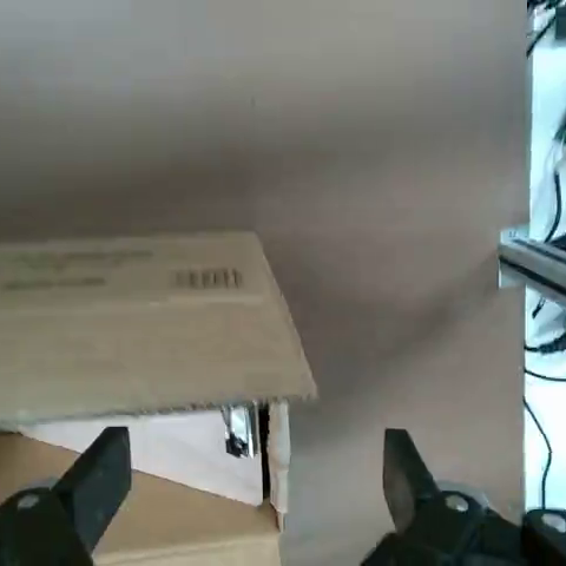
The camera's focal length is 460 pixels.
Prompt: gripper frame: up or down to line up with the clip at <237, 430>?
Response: down

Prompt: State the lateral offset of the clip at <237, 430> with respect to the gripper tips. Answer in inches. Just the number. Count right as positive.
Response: -1.5

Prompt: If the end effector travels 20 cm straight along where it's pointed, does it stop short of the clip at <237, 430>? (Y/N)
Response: Y

